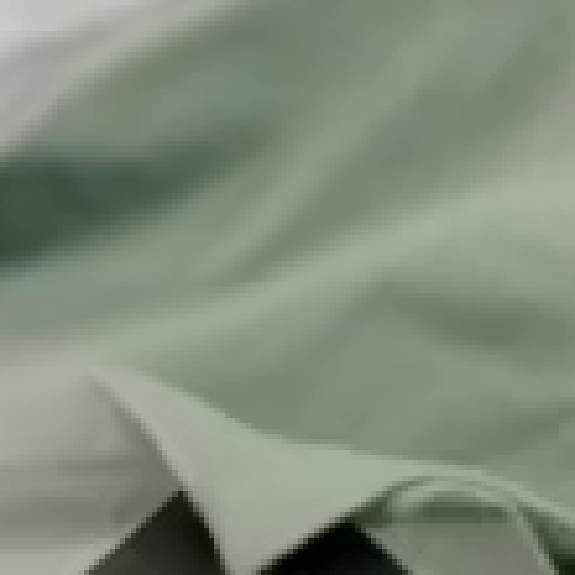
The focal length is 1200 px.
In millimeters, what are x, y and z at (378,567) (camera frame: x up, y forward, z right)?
(-35, 152, 11)

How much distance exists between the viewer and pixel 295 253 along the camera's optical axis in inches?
12.08

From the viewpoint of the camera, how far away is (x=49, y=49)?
359mm

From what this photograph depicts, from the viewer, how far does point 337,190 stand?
305 millimetres

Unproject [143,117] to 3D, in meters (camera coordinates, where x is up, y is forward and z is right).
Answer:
(0.047, 0.328, -0.040)

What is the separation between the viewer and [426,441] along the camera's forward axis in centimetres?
28.7

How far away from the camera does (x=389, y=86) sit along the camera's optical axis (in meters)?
0.301

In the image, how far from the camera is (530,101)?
0.287 metres

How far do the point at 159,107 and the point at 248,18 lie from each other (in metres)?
0.034

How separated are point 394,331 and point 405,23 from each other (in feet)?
0.254

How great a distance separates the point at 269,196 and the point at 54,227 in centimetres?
6.8

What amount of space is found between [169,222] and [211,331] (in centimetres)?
3.5

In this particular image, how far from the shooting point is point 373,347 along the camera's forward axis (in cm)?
29.3

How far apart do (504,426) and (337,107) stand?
9.1 centimetres

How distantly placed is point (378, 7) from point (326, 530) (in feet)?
0.571

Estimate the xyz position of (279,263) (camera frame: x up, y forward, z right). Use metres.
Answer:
(0.006, 0.308, -0.002)

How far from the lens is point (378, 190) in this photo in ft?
0.987

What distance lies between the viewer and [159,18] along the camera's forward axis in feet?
1.105
